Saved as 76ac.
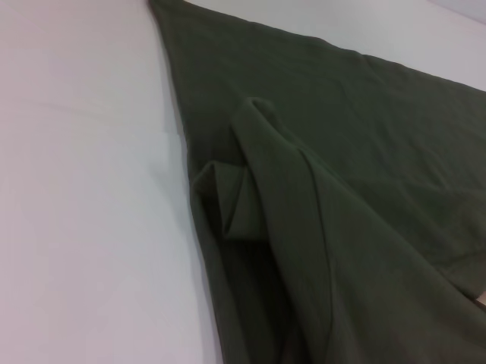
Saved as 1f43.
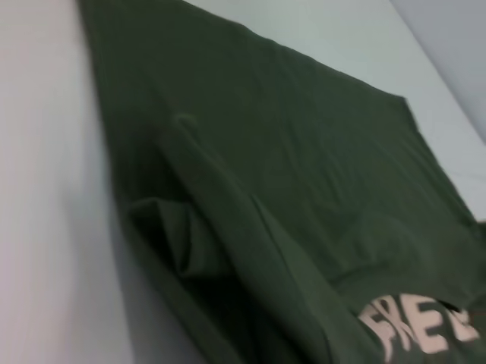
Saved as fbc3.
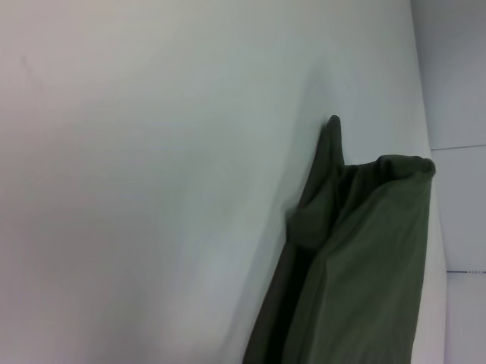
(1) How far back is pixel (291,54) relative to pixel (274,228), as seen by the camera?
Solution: Approx. 4.0 cm.
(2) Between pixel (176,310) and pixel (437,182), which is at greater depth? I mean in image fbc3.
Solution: Pixel (437,182).
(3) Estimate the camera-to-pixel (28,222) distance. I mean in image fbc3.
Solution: Approx. 11.2 cm.
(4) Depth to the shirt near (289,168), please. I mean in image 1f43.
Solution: Approx. 40.3 cm.
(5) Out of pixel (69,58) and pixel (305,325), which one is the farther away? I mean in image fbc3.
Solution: Pixel (305,325).
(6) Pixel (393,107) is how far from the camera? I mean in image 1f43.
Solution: Approx. 66.2 cm.
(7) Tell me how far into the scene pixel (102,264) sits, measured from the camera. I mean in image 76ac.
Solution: Approx. 21.2 cm.
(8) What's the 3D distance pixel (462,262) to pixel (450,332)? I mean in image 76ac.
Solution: Approx. 8.7 cm.
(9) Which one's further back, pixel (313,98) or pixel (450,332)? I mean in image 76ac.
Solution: Pixel (313,98).
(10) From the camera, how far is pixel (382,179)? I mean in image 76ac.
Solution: Approx. 35.8 cm.
